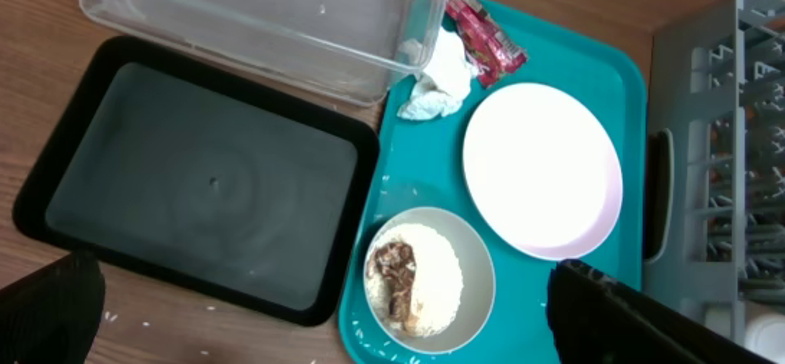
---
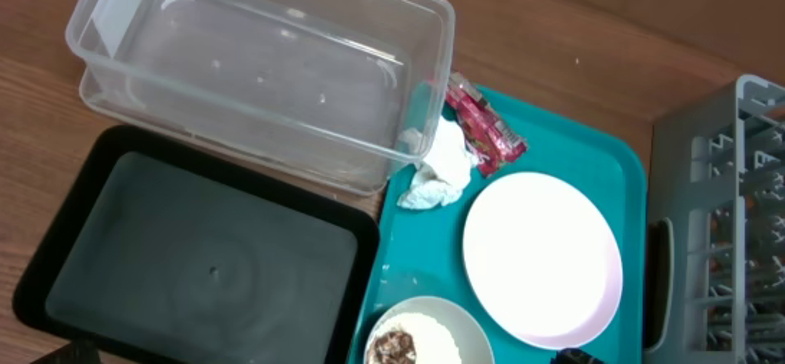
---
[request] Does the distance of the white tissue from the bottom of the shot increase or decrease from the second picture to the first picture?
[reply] Increase.
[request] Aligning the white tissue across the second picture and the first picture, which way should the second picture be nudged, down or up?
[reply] Up.
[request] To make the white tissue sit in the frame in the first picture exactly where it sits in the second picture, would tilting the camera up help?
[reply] Yes.
